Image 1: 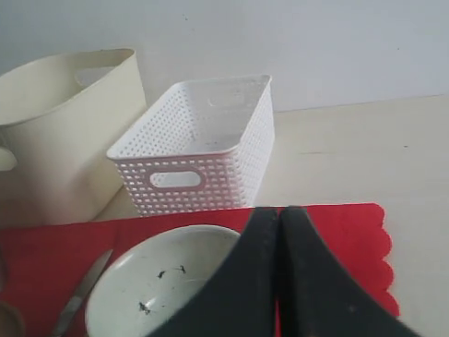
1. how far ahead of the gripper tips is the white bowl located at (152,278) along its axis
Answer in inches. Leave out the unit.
8.7
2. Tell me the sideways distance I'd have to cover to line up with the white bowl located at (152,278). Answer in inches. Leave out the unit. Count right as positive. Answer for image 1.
-4.2
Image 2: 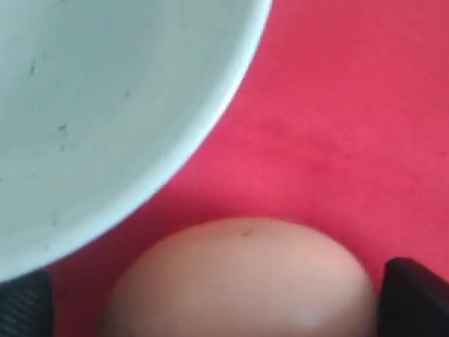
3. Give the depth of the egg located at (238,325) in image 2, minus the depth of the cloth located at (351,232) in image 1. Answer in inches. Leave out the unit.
-12.8
